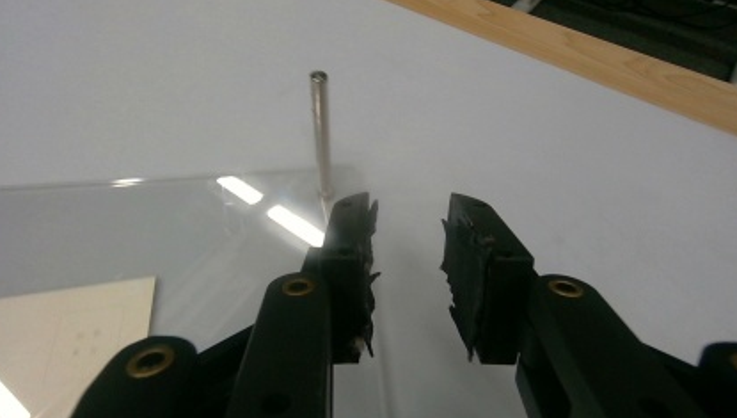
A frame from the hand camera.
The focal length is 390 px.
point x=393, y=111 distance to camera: 23 cm
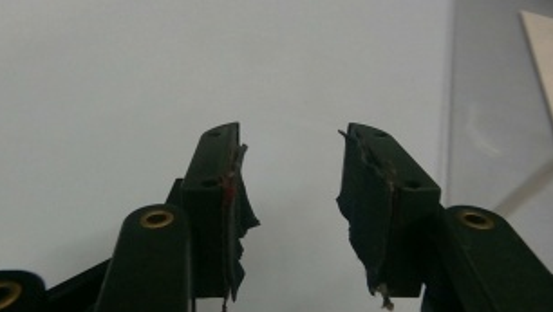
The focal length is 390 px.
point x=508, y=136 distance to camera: 23 cm
